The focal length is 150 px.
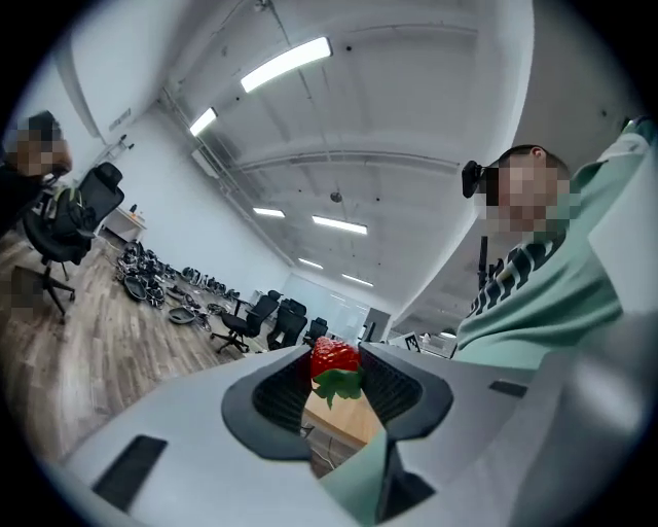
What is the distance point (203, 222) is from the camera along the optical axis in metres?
3.767

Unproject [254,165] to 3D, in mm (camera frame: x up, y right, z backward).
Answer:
(2387, -1830, -3041)

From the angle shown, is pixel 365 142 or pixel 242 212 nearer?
pixel 365 142

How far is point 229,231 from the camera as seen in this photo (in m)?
4.642

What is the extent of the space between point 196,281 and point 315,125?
5007mm

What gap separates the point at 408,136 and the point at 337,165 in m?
1.421

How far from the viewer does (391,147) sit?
5.864ft

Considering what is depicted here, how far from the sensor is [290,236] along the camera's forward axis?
641.6 centimetres

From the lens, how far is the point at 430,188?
218.7 centimetres

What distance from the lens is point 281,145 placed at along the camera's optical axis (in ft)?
8.150

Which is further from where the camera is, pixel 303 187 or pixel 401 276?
pixel 401 276

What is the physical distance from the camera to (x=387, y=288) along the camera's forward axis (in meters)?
6.091

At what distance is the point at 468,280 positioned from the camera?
3420 millimetres

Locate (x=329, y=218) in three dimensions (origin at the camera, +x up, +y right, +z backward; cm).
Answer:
(94.1, -5.3, -297.0)

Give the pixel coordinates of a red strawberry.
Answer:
[333, 359]

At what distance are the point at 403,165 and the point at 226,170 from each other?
4.081 m

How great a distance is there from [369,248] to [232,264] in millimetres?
4841

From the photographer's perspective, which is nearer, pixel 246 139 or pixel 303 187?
pixel 246 139
